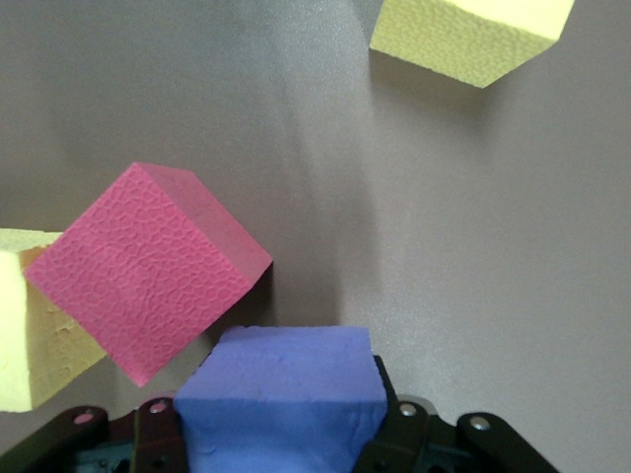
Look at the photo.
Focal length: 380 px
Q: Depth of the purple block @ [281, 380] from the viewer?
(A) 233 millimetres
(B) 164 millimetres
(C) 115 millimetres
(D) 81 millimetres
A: C
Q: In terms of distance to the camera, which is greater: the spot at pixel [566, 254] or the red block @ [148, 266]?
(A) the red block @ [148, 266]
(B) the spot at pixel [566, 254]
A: B
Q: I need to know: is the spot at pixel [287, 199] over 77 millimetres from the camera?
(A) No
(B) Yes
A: B
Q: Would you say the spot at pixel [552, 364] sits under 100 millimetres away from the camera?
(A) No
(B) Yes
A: A
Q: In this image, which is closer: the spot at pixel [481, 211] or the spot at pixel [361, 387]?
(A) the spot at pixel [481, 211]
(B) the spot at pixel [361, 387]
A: B
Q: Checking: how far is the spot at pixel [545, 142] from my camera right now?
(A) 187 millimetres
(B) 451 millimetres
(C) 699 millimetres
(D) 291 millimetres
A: A
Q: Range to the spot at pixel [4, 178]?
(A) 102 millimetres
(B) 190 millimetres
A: B
